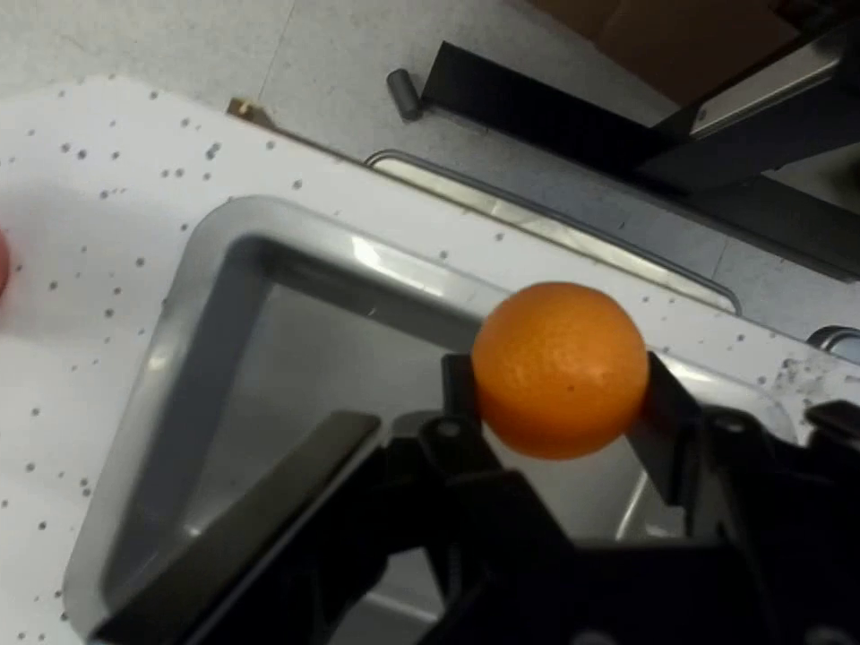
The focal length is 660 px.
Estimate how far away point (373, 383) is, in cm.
31.7
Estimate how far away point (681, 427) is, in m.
0.133
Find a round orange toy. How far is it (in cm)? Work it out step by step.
Position in the image: (558, 346)
Endpoints: (548, 283), (574, 457)
Apparent size = √((574 - 548)² + (457 - 283)²) = 176 px
Real size ≈ 4.2 cm
Depth = focal length · real size / apparent size = 660 · 4.2 / 176 = 15.8 cm
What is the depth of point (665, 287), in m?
0.266
